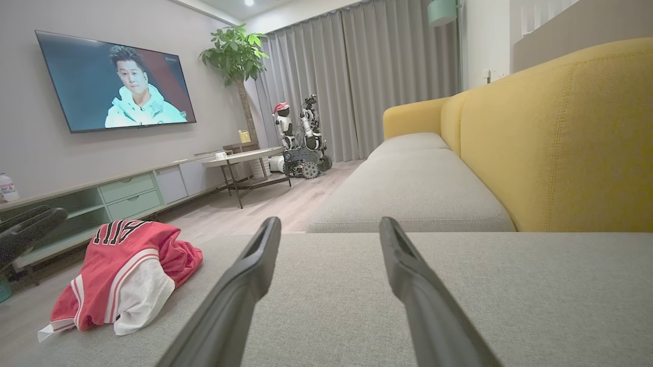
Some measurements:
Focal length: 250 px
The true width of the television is 2.4 feet.
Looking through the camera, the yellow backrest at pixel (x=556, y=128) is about 1.6 feet away.
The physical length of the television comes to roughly 3.9 feet.
